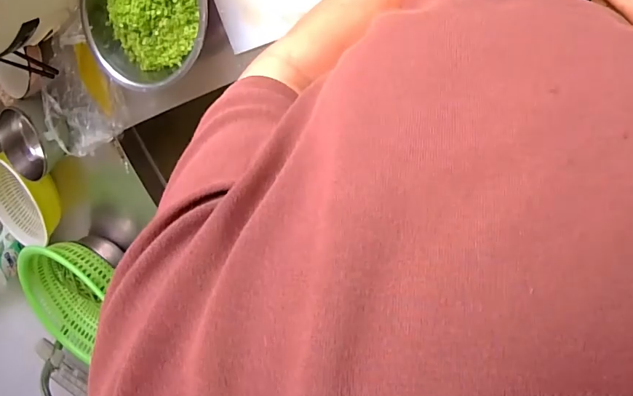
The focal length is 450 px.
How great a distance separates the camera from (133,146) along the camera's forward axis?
0.742 m

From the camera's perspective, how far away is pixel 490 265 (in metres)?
0.145

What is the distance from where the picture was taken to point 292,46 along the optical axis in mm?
323

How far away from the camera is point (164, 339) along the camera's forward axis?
0.168m

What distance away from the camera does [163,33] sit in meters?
0.534

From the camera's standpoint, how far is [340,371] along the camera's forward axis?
0.142 m

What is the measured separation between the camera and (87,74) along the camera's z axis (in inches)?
24.10

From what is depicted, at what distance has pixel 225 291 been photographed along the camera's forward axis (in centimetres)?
17.0

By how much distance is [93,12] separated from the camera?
0.542 m

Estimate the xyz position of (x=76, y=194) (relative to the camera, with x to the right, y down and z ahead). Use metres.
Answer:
(-0.482, 0.015, 0.796)

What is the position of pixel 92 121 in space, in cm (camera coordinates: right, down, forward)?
(-36.8, -10.0, 65.0)
